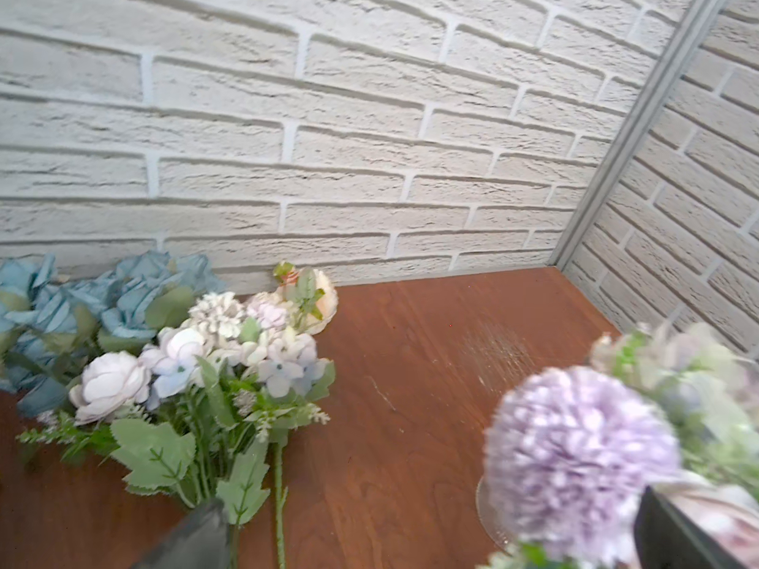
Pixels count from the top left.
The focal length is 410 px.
**If a pan meant to centre the green leaf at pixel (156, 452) went the right way but far too far, which edge of the view would the green leaf drift toward, left or right?**
right

**Camera's-eye view: which sideways move, left or right, would risk hitting the green leaf?**
left

